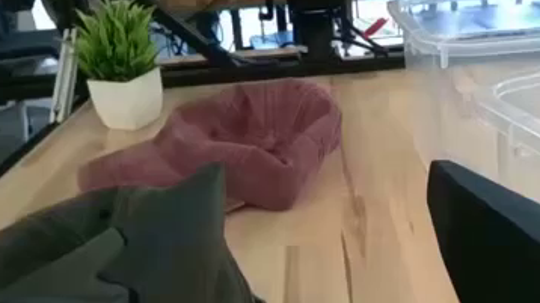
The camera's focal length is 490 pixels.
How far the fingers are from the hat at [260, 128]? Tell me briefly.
The fingertips are 0.430 m from the hat at [260, 128].
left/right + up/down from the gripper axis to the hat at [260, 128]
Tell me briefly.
Go 0.045 m left and 0.154 m down.
